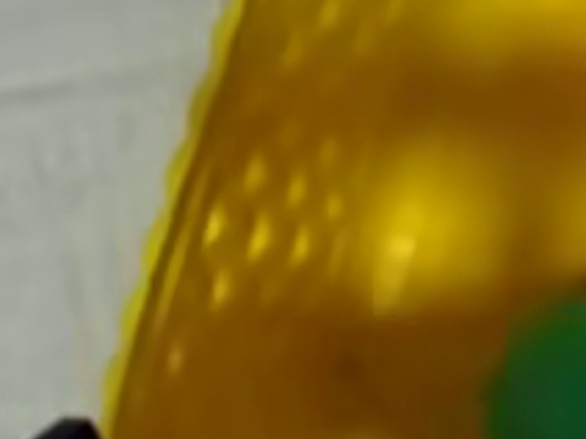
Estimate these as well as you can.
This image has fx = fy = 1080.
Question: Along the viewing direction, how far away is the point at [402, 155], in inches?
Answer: about 11.9 in

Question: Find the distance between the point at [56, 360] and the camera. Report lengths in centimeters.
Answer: about 32.5 cm

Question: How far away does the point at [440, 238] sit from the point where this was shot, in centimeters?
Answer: about 30.0 cm

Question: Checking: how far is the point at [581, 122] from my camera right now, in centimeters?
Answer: about 29.4 cm

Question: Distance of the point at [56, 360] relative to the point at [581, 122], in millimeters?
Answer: about 172 mm

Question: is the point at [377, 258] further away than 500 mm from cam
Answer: no

